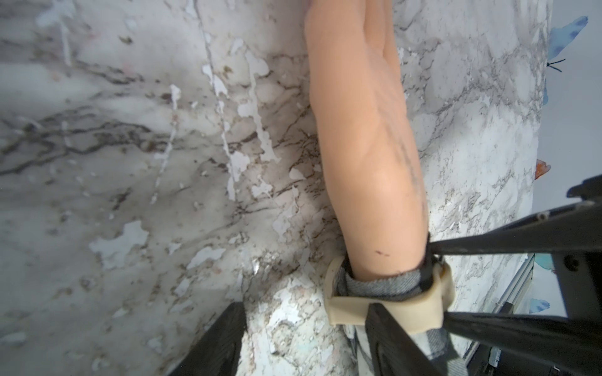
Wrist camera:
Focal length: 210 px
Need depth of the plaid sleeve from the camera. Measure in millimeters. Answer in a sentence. Along the camera's viewing axis, the plaid sleeve is 89 mm out.
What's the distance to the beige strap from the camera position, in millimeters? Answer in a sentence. In camera coordinates, the beige strap has a depth of 87 mm.
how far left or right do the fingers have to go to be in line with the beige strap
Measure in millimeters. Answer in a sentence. The lateral shift required before the jaws line up with the beige strap is 47 mm to the right.
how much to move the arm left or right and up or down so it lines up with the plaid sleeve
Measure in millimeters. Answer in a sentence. To point right at the plaid sleeve, I need to shift 43 mm to the right and 14 mm up.
